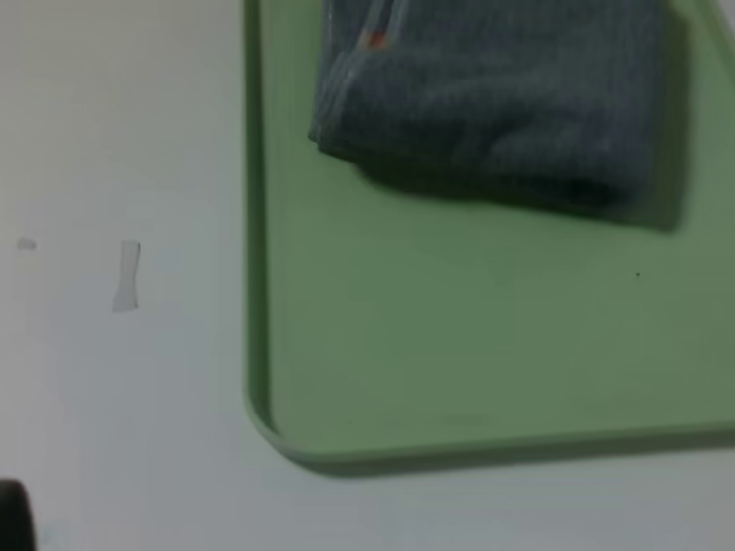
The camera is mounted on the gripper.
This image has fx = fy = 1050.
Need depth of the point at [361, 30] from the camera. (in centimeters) 54.3 centimeters
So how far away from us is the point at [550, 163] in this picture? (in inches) 18.9 inches
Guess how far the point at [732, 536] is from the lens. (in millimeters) 399 millimeters
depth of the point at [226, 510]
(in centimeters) 40.9 centimeters
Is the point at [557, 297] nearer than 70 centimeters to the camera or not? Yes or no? Yes
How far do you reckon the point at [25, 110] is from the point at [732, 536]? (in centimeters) 39.3 centimeters
